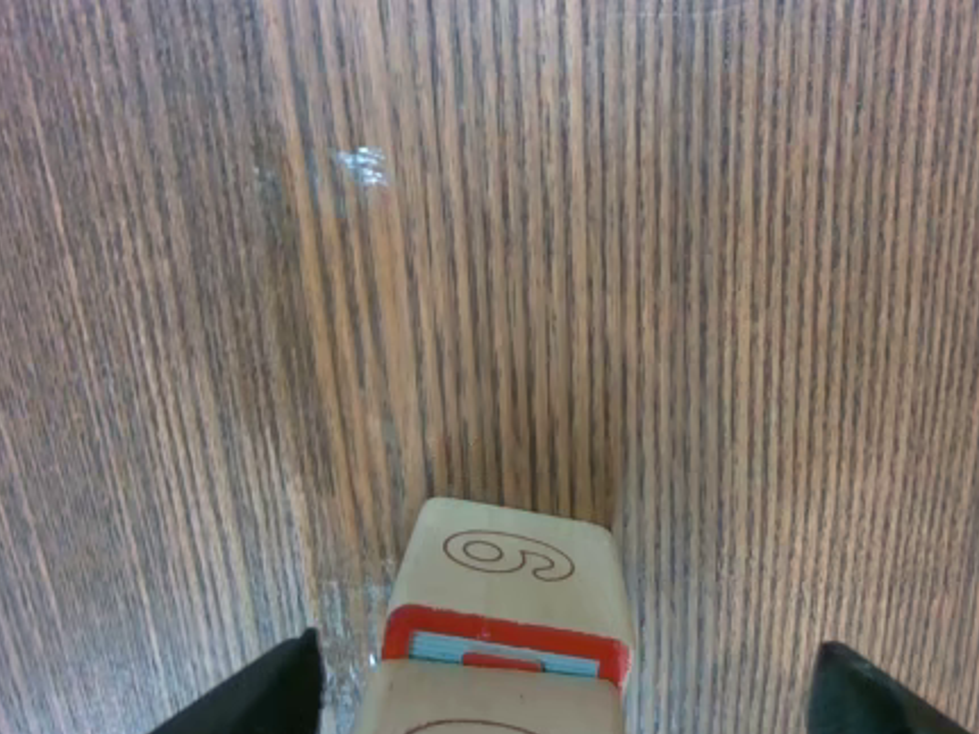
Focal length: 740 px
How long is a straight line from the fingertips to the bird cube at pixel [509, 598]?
1.5 centimeters.
